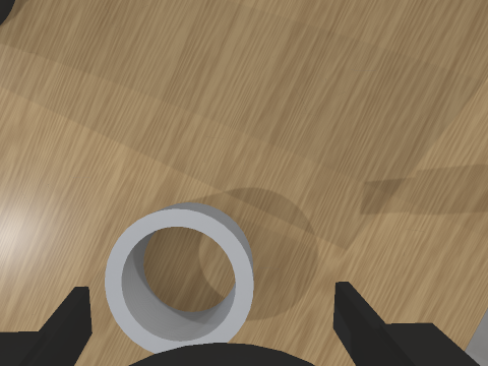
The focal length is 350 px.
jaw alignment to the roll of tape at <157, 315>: 4.0 cm left, then 6.7 cm down
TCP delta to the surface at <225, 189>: 1.1 cm right, then 2.1 cm up, then 13.8 cm forward
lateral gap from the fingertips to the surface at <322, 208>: 8.5 cm right
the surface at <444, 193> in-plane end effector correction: 17.2 cm right, then 2.1 cm up
